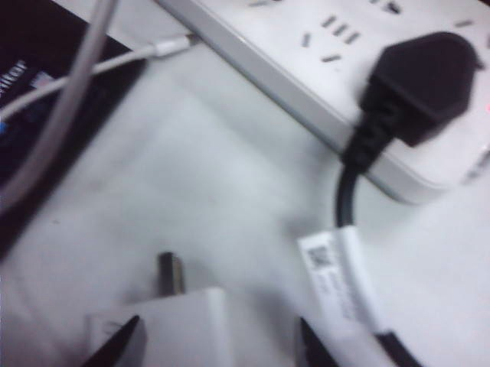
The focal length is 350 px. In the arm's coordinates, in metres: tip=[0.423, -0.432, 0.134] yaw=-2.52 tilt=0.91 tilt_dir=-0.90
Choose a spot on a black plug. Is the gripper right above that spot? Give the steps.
Black plug: pixel (416, 88)
Spot straight below the gripper: (221, 324)
Offset right in the image ~ 0.061 m
Offset up in the image ~ 0.071 m
Image right, in the arm's axes = (cos(yaw), sin(yaw)) = (cos(-2.52), sin(-2.52)) = (-0.813, -0.582)
Image up, in the arm's axes = (-sin(yaw), cos(yaw)) = (0.582, -0.813)
Move = offset right * image right + offset up * image up = 0.061 * (-0.813, -0.582) + 0.071 * (0.582, -0.813) = (-0.008, -0.093) m
Goal = tip + move = (0.423, -0.432) + (-0.008, -0.093) = (0.415, -0.525) m
Distance to move = sqrt((-0.008)**2 + (-0.093)**2) = 0.093 m
Lined up (within 0.02 m)? 0.093 >= 0.02, so no
